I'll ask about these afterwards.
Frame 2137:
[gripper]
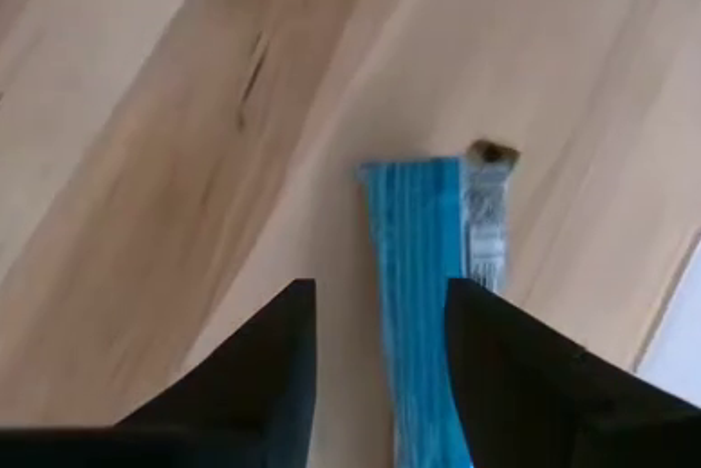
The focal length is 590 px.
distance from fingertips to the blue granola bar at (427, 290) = 1.3 inches
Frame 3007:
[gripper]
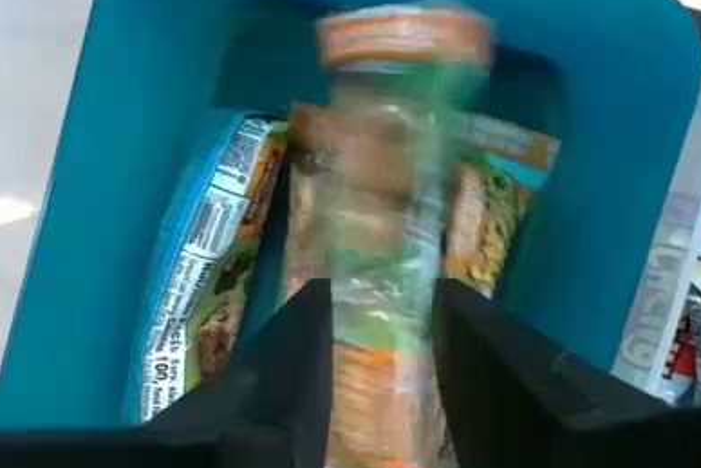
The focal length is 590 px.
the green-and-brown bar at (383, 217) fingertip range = 1.6 inches
